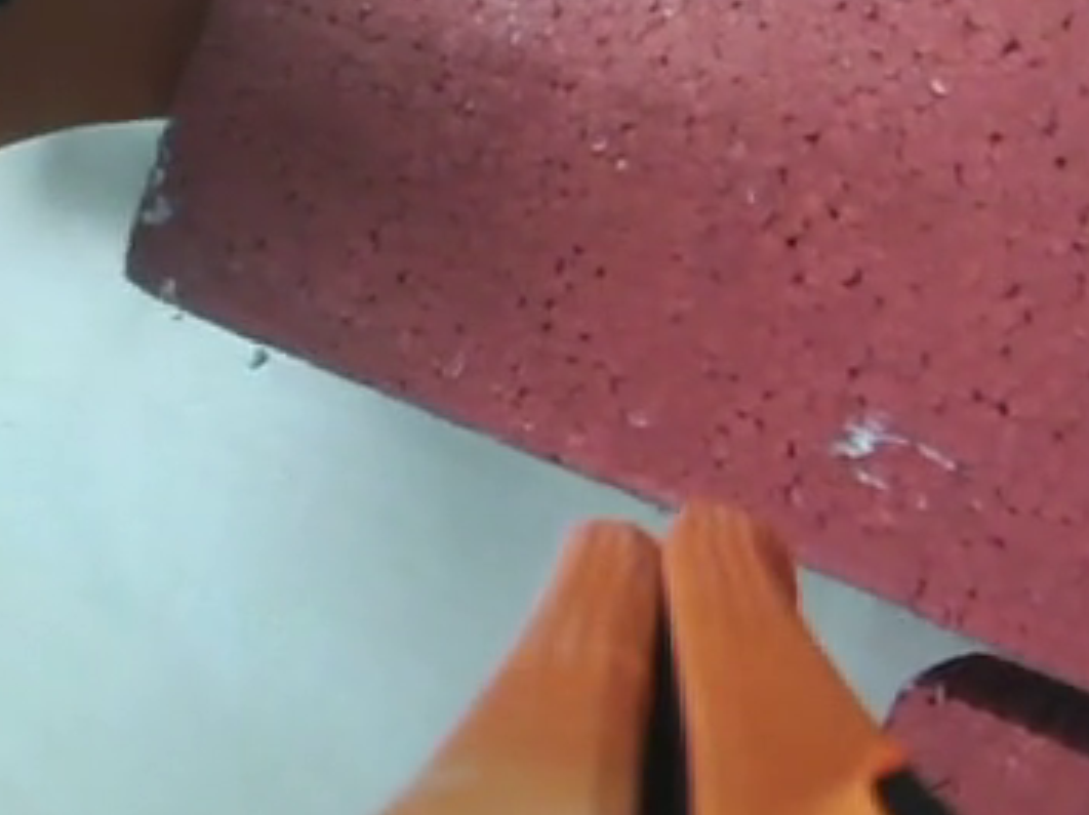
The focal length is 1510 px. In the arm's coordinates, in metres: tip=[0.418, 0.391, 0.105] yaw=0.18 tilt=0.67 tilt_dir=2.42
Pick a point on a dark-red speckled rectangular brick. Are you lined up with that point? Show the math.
Dark-red speckled rectangular brick: pixel (1053, 152)
Spot straight below the gripper: (909, 577)
Offset right in the picture ≈ 0.017 m
Offset up in the picture ≈ 0.051 m
Picture right, in the arm's axes = (cos(yaw), sin(yaw)) = (cos(0.18), sin(0.18)) = (0.984, 0.179)
Picture up, in the arm's axes = (-sin(yaw), cos(yaw)) = (-0.179, 0.984)
Move = offset right × picture right + offset up × picture up = 0.017 × (0.984, 0.179) + 0.051 × (-0.179, 0.984) = (0.008, 0.053) m
New position = tip + move = (0.418, 0.391) + (0.008, 0.053) = (0.426, 0.444) m
Length of the move = √(0.008² + 0.053²) = 0.054 m
Lined up (within 0.02 m)? 0.054 ≥ 0.02, so no
